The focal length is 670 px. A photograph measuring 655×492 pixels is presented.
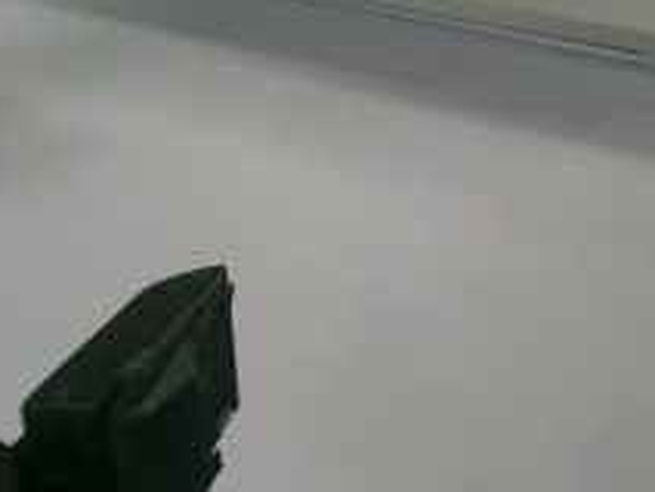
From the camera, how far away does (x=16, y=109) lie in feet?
1.22

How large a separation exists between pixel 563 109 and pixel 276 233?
0.12 meters

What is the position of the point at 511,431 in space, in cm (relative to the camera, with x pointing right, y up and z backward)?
(4.9, -4.9, -17.2)

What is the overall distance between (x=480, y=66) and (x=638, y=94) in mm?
66

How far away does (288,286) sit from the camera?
0.23m

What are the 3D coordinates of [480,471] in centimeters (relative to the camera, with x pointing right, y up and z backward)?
(4.0, -5.8, -16.8)

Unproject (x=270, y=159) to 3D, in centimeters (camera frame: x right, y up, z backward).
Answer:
(-2.2, 3.5, -28.2)

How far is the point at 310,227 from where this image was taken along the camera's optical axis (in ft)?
0.82

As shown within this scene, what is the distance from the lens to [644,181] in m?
0.21

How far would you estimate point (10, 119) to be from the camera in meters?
0.37

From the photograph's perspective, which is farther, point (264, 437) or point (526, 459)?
point (264, 437)

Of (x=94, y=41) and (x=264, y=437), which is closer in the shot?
(x=264, y=437)

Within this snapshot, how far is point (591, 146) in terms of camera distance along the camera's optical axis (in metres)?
0.23

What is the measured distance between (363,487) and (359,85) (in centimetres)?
17.6

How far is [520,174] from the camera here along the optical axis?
0.23m

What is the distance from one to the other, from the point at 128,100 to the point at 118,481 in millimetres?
302

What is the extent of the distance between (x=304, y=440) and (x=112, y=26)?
0.970 ft

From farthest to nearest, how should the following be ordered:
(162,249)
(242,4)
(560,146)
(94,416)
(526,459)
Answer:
1. (242,4)
2. (162,249)
3. (560,146)
4. (526,459)
5. (94,416)

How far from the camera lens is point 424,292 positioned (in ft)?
0.69

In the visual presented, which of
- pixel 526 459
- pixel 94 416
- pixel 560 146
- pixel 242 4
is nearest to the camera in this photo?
pixel 94 416

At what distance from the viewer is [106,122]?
1.115ft

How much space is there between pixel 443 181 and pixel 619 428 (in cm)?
11.0

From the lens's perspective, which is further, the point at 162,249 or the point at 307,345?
the point at 162,249
